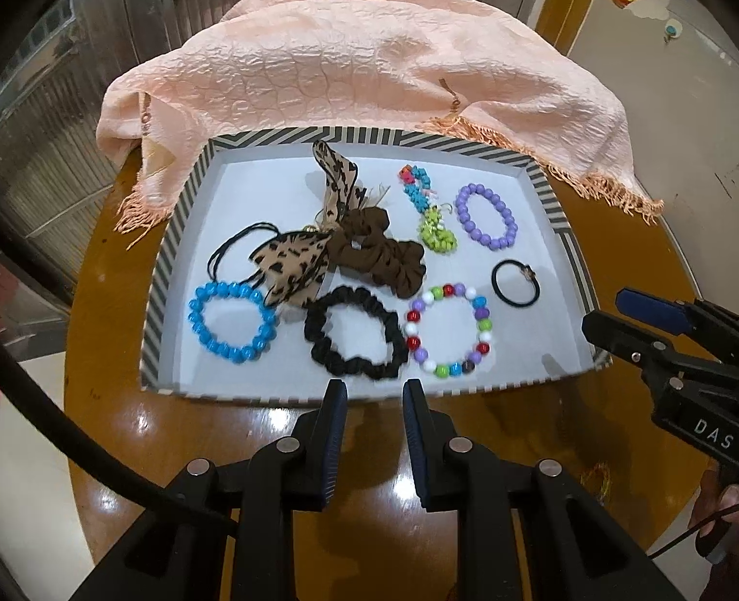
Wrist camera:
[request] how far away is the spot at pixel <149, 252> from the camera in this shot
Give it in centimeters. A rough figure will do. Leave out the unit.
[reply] 22
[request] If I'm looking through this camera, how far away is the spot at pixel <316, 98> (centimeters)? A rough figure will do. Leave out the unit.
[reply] 27
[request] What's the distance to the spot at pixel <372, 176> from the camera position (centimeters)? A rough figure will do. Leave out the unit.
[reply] 26
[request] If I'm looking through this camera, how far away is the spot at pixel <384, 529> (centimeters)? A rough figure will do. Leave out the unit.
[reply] 15
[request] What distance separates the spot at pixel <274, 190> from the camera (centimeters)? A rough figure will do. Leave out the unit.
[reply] 24
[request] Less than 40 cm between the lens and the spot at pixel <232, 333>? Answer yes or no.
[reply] yes
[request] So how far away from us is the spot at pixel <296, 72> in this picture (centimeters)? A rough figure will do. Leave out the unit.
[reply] 23
